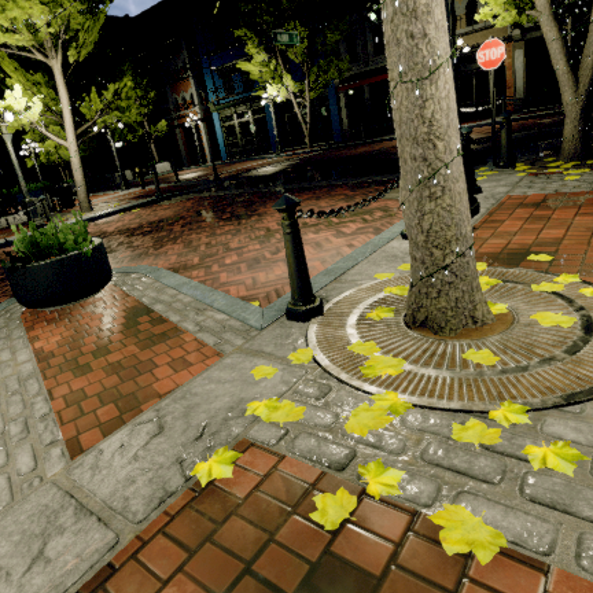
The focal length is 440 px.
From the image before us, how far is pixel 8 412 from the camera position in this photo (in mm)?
2575

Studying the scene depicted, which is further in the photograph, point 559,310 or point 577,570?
point 559,310

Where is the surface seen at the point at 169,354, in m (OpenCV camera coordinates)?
(-0.90, 0.40, 3.03)

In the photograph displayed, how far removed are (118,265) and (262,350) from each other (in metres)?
4.42

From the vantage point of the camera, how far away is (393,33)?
218cm

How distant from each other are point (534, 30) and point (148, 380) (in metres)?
24.0

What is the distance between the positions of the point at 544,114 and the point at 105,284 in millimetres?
18224

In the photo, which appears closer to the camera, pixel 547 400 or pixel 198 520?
pixel 198 520

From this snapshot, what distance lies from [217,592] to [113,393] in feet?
5.12

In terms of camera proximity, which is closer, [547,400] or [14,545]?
[14,545]

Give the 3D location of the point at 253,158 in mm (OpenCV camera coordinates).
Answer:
(-2875, -8972, 27871)

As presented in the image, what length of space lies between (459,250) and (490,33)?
935 inches

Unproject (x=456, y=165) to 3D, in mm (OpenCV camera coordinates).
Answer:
(838, -702, 2387)

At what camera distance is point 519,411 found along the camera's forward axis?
6.38 feet

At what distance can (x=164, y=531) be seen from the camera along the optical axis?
166 centimetres

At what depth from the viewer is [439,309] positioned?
2.63 m

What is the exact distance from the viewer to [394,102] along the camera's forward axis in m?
2.33

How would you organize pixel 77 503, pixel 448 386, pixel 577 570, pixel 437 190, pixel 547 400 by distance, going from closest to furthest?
1. pixel 577 570
2. pixel 77 503
3. pixel 547 400
4. pixel 448 386
5. pixel 437 190

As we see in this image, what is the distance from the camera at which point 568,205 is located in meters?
4.91

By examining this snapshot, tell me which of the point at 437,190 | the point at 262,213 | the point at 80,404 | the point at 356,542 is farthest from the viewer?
the point at 262,213

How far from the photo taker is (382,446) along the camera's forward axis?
1.88 m

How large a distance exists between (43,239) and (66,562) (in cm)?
378

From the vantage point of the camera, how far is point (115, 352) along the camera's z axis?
10.5 ft
